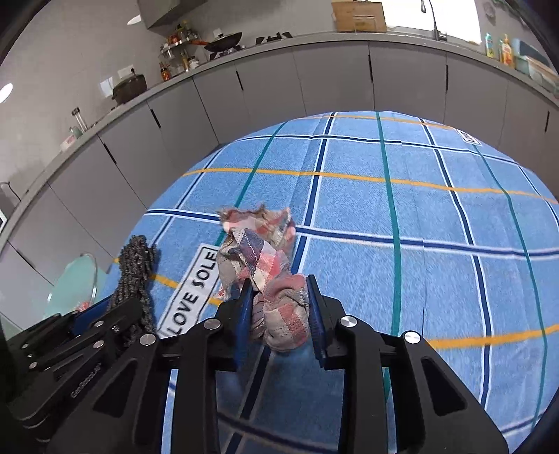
Please tell me whether point (350, 349) or point (98, 174) is farther from the camera.
point (98, 174)
Need depth of point (226, 268) from the camera. (in m) No need to be exact. Digits only.
0.13
Could you figure out which of point (410, 215) and point (273, 144) is farther away?
point (273, 144)
Which of point (219, 246) or point (251, 145) is the shorter distance from the camera?
point (219, 246)
How distant is point (251, 145) from point (410, 215)? (in m) No need to be exact. Digits only.
0.23
